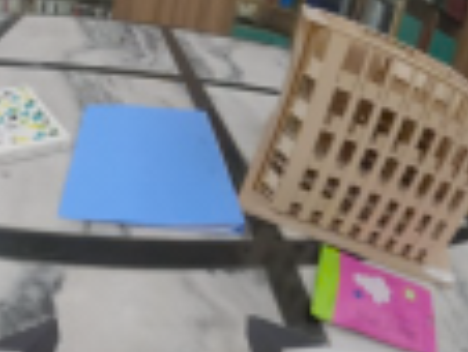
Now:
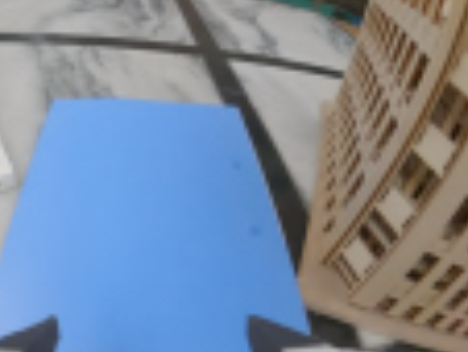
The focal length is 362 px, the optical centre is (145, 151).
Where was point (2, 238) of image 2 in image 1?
[65, 171]
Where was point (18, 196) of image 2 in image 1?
[73, 152]
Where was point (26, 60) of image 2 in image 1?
[61, 80]
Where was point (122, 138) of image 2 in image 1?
[131, 126]
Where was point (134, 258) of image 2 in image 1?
[142, 180]
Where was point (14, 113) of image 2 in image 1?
[60, 112]
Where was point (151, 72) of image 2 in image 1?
[148, 91]
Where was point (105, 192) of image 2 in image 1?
[124, 151]
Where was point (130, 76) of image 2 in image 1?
[134, 93]
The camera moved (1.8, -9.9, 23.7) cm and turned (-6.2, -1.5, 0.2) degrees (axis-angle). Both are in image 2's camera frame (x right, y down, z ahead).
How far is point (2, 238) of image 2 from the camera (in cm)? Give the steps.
Match in image 1: (65, 171)
Lens distortion: too large to triangulate
Depth ~ 28.1 cm
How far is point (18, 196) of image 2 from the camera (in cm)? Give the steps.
Match in image 1: (73, 152)
Lens distortion: too large to triangulate
Depth ~ 32.0 cm
